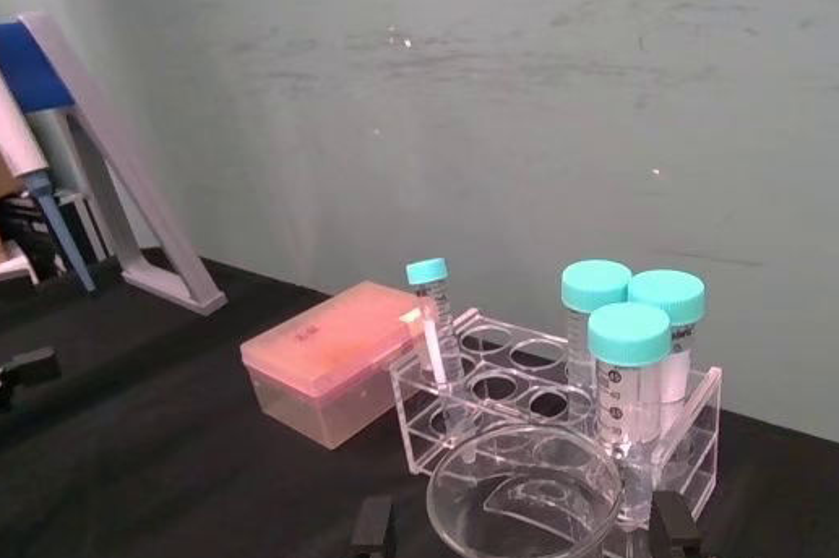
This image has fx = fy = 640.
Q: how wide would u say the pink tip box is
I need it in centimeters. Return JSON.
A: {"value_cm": 11.4}
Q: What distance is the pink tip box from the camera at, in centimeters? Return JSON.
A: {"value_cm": 39.4}
